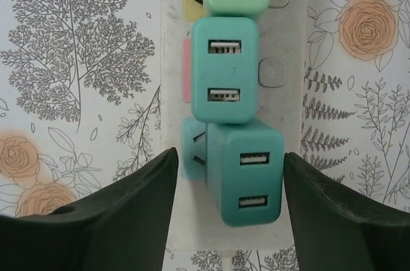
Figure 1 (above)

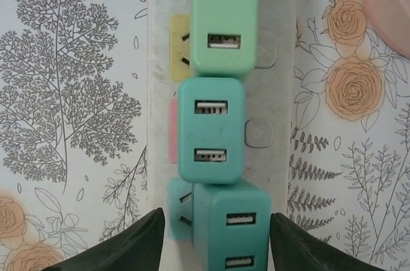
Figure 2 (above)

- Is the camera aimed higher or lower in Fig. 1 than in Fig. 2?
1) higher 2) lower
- 2
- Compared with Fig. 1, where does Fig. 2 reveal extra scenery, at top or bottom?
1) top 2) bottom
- 1
